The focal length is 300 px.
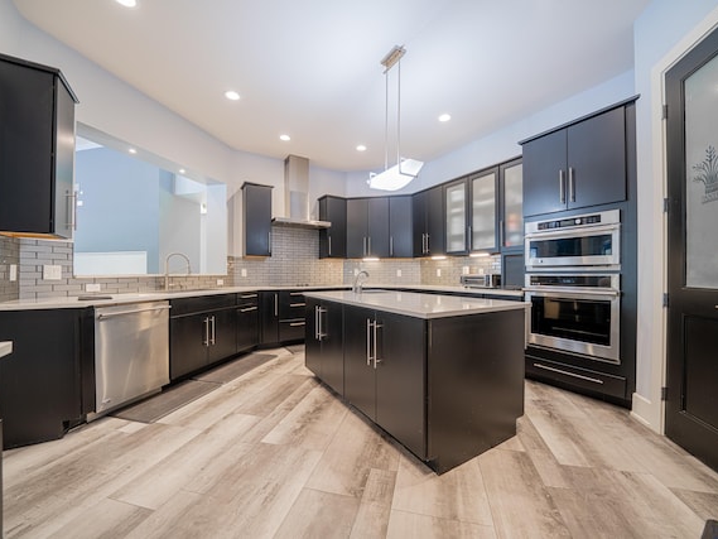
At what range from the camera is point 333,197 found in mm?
5093

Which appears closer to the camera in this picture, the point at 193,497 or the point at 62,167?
the point at 193,497

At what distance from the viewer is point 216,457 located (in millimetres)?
1761

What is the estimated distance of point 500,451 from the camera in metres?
1.78

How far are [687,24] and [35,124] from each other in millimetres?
4142

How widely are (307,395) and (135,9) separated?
125 inches

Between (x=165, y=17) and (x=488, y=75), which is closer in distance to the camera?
(x=165, y=17)

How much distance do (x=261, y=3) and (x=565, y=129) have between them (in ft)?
8.74

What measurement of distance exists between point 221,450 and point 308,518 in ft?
2.66

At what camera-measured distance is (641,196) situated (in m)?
2.11

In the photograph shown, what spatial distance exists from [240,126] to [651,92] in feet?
13.4

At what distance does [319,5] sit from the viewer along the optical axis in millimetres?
2058

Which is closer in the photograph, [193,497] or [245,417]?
[193,497]

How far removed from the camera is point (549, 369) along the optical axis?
108 inches

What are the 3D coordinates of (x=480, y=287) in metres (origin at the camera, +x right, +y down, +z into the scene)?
(1.56, 0.22, 3.73)

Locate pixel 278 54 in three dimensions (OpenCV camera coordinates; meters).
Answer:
(-0.68, -1.83, 2.57)

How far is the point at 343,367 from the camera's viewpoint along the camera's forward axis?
93.3 inches

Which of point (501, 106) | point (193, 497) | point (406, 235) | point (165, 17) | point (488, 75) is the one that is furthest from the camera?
point (406, 235)

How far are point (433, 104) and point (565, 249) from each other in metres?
2.04

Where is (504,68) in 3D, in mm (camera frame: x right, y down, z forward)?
(1332, -1829, 2652)

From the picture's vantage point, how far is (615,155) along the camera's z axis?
230 centimetres

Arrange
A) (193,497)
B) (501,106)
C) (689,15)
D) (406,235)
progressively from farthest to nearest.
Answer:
(406,235) → (501,106) → (689,15) → (193,497)

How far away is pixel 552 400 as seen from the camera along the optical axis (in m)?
2.48
